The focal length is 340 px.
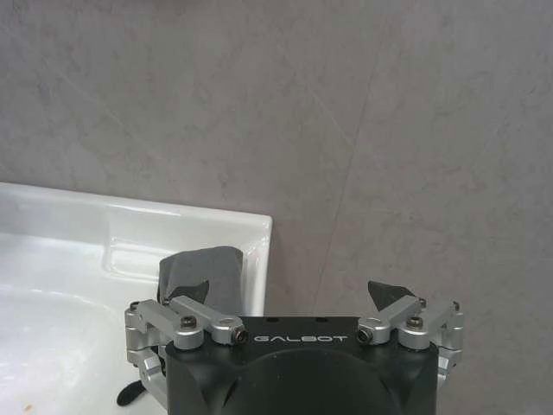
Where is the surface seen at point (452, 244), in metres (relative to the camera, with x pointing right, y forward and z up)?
(0.264, 0.488, -0.050)

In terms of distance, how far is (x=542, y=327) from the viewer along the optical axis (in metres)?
0.56

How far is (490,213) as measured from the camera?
1.504ft

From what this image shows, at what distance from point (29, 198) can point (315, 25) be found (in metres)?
0.42

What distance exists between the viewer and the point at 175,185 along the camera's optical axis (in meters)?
0.46

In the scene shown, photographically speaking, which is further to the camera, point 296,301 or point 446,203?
point 296,301

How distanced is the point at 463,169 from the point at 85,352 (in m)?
0.51

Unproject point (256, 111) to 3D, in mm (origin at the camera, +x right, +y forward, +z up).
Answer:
(-18, 404, 118)

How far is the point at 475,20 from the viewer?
1.130 ft

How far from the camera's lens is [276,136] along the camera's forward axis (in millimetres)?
418

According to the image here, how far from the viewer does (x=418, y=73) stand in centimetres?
37.3

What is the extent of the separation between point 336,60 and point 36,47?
0.34m

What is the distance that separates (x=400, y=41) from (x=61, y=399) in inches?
21.57

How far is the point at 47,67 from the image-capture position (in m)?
0.39

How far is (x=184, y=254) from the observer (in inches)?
16.30

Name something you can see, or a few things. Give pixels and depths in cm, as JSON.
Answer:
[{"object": "towel", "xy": [203, 272], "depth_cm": 38.2}]

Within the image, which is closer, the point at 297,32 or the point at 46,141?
the point at 297,32

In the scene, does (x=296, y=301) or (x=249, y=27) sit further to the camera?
(x=296, y=301)
